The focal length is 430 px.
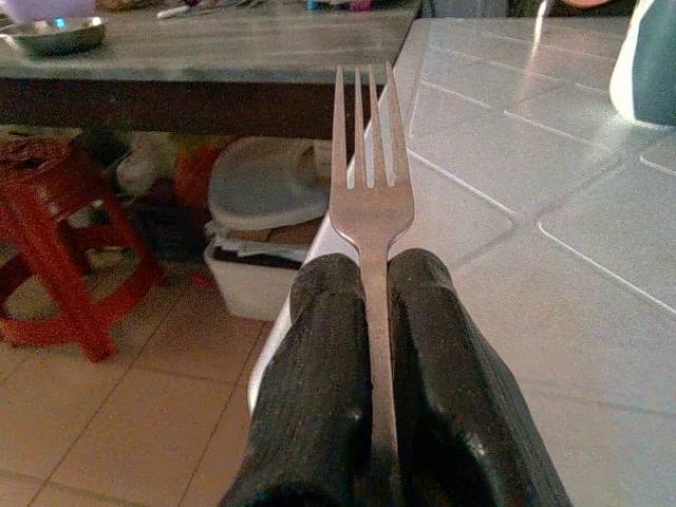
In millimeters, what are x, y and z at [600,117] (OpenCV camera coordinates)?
(191, -96, 308)

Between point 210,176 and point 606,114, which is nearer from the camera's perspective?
point 606,114

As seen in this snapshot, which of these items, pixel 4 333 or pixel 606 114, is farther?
pixel 4 333

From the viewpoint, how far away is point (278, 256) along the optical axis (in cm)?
94.7

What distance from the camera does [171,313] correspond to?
1.136 m

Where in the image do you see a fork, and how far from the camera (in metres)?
[365, 202], 0.124 metres

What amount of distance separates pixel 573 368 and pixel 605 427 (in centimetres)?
2.1

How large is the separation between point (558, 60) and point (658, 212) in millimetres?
287

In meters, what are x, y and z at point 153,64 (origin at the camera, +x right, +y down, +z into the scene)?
(-0.212, -0.211, 0.485)

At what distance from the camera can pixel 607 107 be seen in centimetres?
32.3

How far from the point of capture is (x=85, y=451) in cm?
87.5

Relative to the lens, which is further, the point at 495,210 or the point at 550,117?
the point at 550,117

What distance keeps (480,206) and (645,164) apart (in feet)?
0.383

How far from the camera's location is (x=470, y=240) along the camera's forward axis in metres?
0.200

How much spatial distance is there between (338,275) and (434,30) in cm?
57.3

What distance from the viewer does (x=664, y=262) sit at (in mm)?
181

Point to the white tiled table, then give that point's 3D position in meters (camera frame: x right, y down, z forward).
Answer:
(528,191), at (0.103, -0.031, 0.231)

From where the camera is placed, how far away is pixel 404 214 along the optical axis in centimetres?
12.0

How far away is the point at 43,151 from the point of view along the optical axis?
913mm
